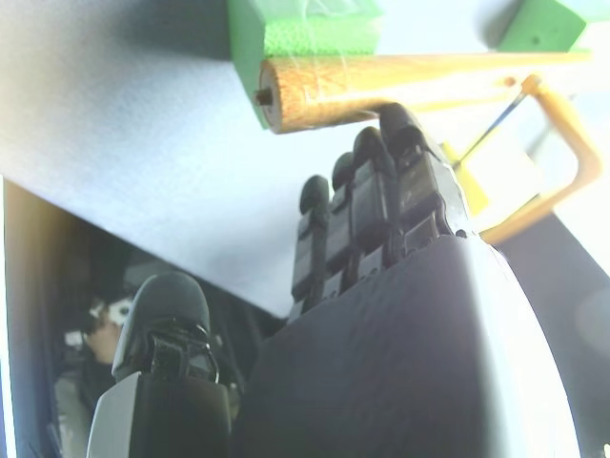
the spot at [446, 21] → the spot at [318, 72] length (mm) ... 184
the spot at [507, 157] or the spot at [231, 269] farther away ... spot at [231, 269]
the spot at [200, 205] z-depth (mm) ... 302
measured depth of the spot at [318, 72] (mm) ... 130
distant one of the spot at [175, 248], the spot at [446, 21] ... spot at [175, 248]
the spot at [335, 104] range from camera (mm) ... 136
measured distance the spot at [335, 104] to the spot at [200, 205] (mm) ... 209
